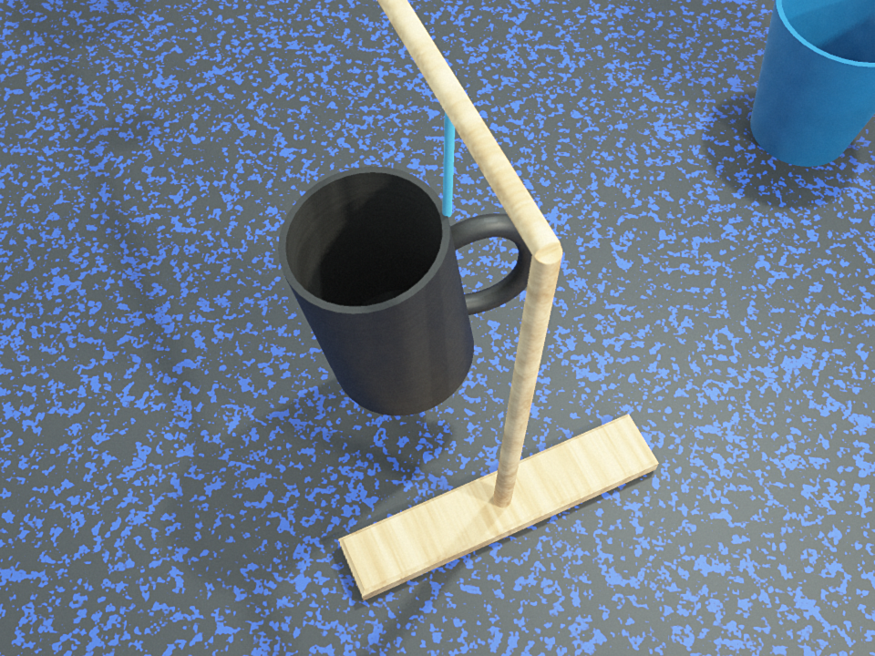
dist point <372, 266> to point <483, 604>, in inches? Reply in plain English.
The distance separating point <372, 266> and point <483, 604> is roughly 6.6 in.
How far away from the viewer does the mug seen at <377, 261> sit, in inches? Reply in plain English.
Seen from the camera, the mug seen at <377, 261> lies at a depth of 18.4 in.
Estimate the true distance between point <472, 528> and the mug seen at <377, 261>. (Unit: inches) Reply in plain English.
The mug seen at <377, 261> lies at a distance from point <472, 528> of about 5.4 in.
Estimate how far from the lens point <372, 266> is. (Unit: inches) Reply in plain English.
Point <372, 266> sits 18.5 in from the camera.
